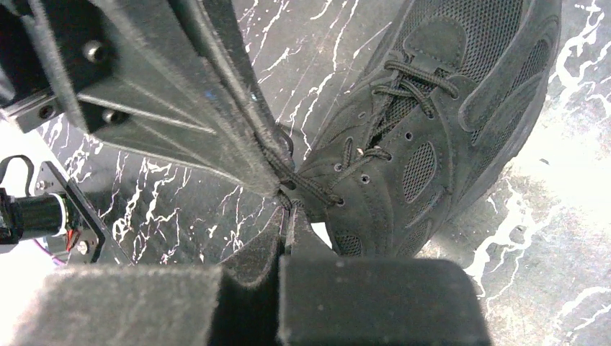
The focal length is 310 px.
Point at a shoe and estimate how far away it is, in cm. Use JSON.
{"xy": [427, 130], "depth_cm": 15.1}
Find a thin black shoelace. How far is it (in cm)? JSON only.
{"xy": [291, 179], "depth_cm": 13.5}
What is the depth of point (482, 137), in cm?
15.8
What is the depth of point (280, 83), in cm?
28.1
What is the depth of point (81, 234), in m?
0.457
